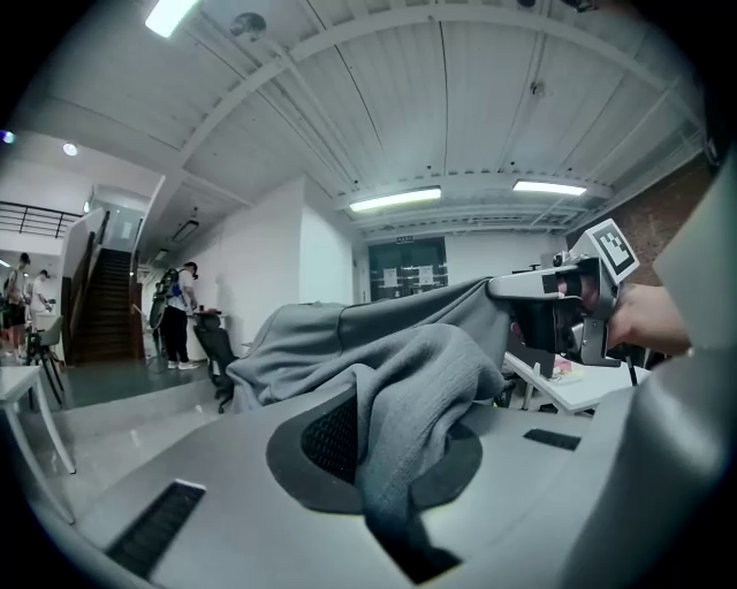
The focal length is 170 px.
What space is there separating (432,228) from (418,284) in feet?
4.43

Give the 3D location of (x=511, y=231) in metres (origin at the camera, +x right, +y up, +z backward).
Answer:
(3.429, 1.523, -3.273)

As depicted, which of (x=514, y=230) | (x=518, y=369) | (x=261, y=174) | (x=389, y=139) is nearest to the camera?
(x=518, y=369)

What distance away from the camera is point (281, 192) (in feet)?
6.98

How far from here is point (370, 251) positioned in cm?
451.6

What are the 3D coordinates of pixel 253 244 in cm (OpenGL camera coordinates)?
(-166.8, 76.7, -226.3)

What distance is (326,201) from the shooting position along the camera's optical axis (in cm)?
251.7

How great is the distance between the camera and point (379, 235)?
4017 mm

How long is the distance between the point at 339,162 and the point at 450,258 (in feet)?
10.20

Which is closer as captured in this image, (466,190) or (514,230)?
(466,190)

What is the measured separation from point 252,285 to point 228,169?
165.4 cm

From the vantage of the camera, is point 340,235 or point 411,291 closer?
point 340,235

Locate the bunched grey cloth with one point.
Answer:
[409, 392]

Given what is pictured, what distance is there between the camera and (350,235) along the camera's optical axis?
3.35 metres

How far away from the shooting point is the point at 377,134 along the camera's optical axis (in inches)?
57.95

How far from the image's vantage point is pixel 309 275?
2.10 metres

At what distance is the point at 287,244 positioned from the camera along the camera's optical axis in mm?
2025

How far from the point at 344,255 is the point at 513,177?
9.847ft
